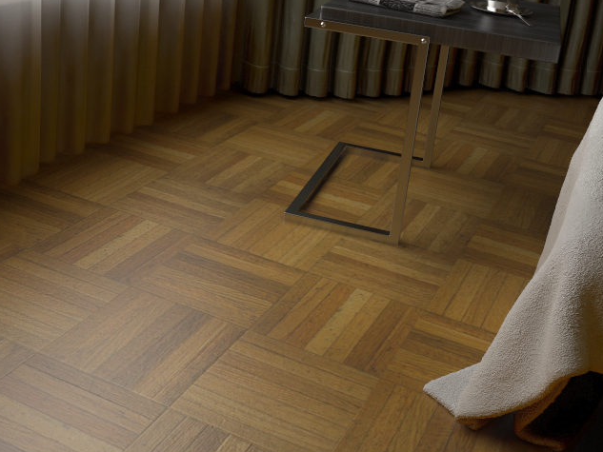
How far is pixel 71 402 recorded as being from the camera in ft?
4.46

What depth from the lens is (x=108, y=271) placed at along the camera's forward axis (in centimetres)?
172

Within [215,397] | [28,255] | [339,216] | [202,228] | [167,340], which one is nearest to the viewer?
[215,397]

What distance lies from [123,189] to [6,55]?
1.45 feet

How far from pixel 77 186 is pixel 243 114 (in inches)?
29.8

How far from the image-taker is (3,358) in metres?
1.44

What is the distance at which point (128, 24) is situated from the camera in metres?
2.18

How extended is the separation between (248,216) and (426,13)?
631 mm

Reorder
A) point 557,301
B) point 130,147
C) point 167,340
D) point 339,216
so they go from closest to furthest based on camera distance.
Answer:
point 557,301 < point 167,340 < point 339,216 < point 130,147

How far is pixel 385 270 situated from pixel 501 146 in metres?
1.00

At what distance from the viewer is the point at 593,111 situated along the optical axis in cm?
313

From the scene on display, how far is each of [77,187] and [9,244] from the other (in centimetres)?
32

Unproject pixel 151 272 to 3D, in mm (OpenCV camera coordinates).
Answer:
(-303, 93, 1735)

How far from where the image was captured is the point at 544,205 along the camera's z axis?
2.27 m

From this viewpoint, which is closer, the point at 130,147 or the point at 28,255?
the point at 28,255

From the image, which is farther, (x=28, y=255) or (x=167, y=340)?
(x=28, y=255)

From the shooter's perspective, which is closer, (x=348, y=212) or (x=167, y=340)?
(x=167, y=340)

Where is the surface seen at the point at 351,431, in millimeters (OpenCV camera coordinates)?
(77, 315, 1371)

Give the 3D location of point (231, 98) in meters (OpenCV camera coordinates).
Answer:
(-0.24, -0.43, 2.82)

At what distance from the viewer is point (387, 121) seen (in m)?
2.77

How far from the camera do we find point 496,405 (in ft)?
4.43

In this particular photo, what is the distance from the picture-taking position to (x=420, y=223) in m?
2.08

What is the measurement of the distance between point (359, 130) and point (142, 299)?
1.21m
